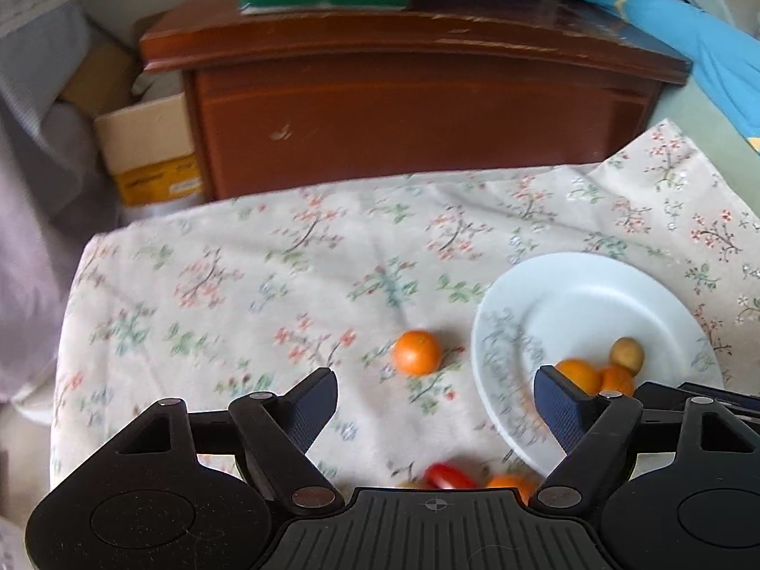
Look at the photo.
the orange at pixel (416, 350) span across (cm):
3.1
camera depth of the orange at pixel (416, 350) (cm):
25.0
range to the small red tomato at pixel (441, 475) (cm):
20.6
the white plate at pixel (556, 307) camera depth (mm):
309
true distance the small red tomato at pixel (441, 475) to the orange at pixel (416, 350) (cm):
7.7
